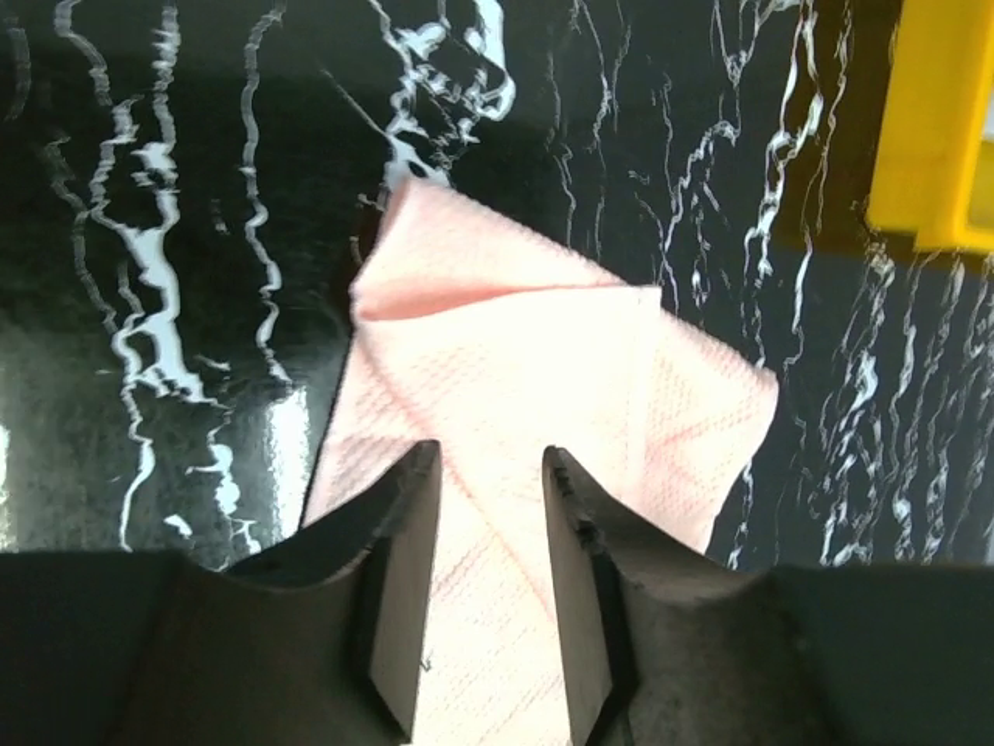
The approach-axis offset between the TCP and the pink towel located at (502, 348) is 4.0 in.
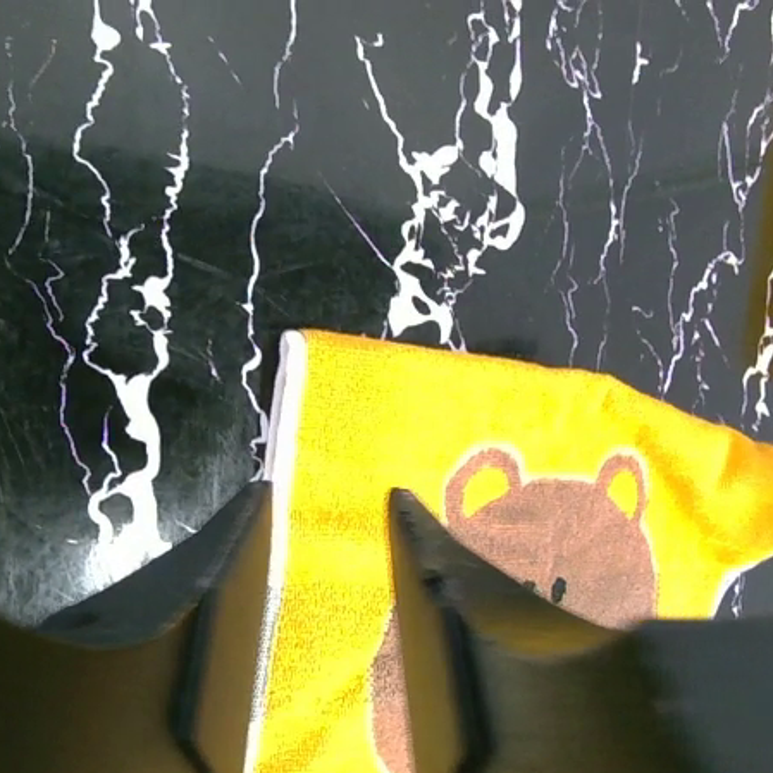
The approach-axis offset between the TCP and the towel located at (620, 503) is 3.1 in.
